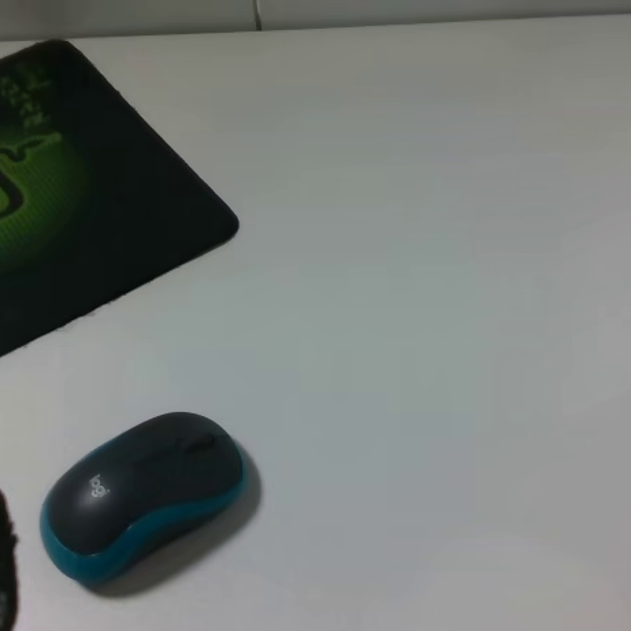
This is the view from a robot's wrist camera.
The overall length of the mouse works out to 10 centimetres.
The real width of the mouse is roughly 6 centimetres.
